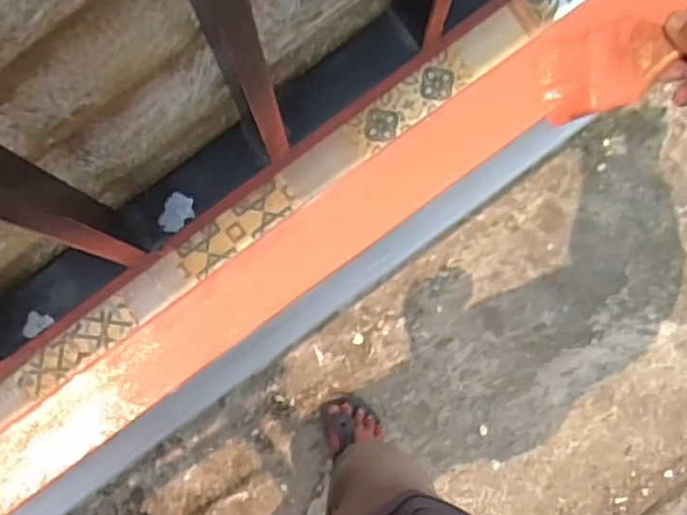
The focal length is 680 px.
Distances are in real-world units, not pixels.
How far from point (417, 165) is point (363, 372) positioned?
0.829 meters

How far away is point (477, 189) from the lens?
4.499 ft

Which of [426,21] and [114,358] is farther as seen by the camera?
[114,358]

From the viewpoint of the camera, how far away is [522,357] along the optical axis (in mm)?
1346

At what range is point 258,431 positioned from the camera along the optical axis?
1.341 meters

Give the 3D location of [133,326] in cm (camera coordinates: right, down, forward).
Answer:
(-17.1, 5.9, 55.6)

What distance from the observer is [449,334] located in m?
1.361

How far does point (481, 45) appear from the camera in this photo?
582 millimetres

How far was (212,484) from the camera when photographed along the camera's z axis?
1.331 meters

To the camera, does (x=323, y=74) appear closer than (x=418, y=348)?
Yes

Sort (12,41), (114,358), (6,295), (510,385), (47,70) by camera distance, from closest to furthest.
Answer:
(12,41)
(47,70)
(6,295)
(114,358)
(510,385)

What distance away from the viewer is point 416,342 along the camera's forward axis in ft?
4.460

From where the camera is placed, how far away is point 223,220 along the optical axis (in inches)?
22.27

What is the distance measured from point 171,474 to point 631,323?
0.982 metres

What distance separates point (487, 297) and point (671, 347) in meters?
0.379

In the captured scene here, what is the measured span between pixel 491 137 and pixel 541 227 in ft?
2.800

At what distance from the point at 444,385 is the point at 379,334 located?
168mm

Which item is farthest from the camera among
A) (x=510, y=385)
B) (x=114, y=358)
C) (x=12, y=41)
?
(x=510, y=385)

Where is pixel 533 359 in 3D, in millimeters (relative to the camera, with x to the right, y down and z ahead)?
(382, 210, 1339)

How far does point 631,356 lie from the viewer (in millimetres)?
1347

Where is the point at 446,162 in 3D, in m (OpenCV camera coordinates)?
(0.086, -0.074, 0.581)

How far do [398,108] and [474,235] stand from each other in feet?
2.756

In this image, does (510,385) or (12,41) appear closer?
(12,41)
